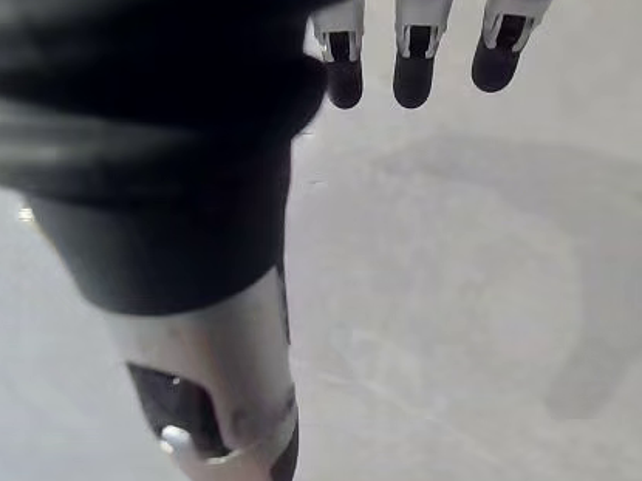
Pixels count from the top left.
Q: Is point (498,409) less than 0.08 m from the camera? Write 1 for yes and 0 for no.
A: 0
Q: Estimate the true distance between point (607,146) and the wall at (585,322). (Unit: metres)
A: 0.086
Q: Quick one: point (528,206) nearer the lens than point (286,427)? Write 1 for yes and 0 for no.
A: 0
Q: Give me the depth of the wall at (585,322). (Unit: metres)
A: 0.212
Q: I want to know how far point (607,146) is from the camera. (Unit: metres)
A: 0.221
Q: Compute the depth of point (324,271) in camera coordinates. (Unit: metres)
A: 0.205
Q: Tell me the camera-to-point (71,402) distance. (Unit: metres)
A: 0.192
